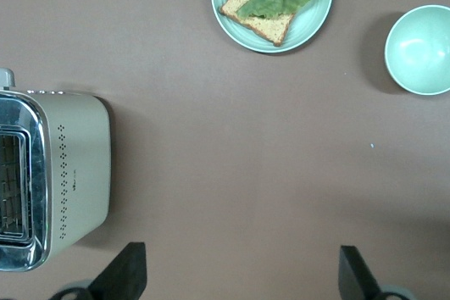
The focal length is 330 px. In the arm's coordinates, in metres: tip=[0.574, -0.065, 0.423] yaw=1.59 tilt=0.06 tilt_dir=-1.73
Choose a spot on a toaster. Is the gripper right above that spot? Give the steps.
Toaster: pixel (49, 135)
Spot straight below the gripper: (273, 155)
Offset right in the picture ≈ -0.291 m
Offset up in the picture ≈ 0.052 m
Picture right, in the arm's axes = (cos(yaw), sin(yaw)) = (cos(1.59), sin(1.59)) = (-0.019, 1.000)
Picture up, in the arm's axes = (-sin(yaw), cos(yaw)) = (-1.000, -0.019)
Move = offset right × picture right + offset up × picture up = -0.291 × (-0.019, 1.000) + 0.052 × (-1.000, -0.019) = (-0.046, -0.292) m
Goal = tip + move = (0.574, -0.065) + (-0.046, -0.292) = (0.528, -0.357) m
Distance to move = √((-0.046)² + (-0.292)²) = 0.296 m
Lined up (within 0.02 m)? 0.296 ≥ 0.02, so no
